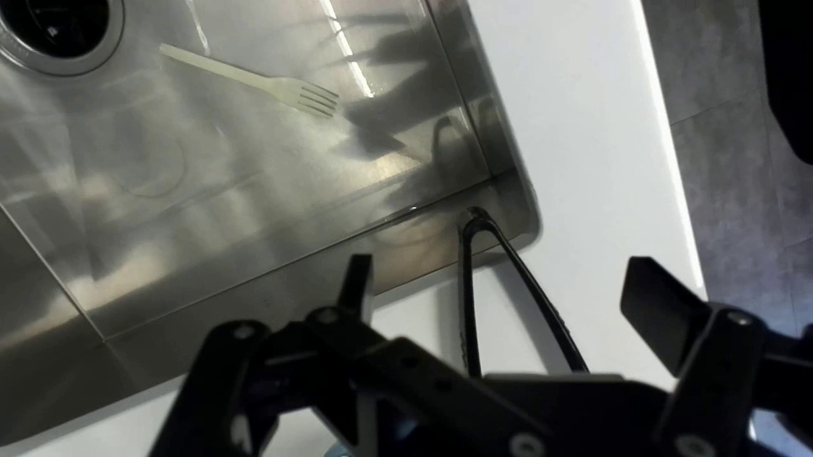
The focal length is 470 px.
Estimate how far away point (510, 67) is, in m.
0.250
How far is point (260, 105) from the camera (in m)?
0.414
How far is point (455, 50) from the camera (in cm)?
39.9
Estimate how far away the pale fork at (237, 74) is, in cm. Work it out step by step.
True span ≈ 15.5 cm
Edge pixels: (160, 49), (337, 107)
Apparent span = √((337 - 160)² + (107 - 49)²) = 186 px
Distance = focal length · true span / apparent span = 470 · 15.5 / 186 = 39.2 cm
